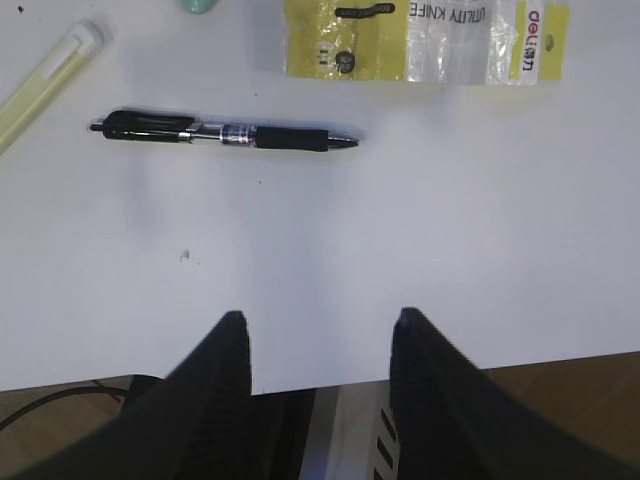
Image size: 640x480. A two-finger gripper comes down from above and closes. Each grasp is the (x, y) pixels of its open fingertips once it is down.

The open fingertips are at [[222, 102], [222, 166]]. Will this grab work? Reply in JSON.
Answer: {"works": true}

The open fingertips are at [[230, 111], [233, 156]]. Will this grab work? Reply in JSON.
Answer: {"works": true}

